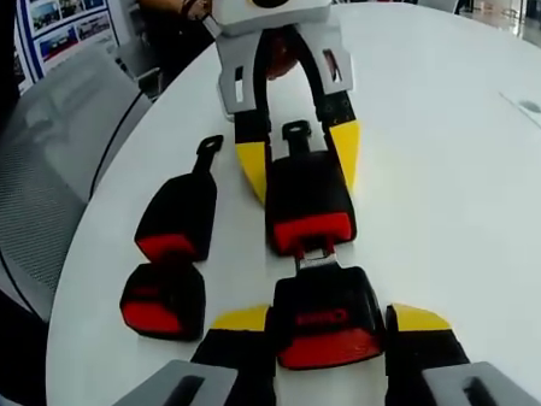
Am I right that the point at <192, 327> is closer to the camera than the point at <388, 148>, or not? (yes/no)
yes

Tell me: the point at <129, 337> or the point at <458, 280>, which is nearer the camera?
the point at <458, 280>

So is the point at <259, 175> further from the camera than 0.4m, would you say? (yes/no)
no

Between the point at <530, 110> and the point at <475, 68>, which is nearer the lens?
the point at <530, 110>

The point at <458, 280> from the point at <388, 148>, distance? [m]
0.135m

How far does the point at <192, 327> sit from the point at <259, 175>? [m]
0.109m

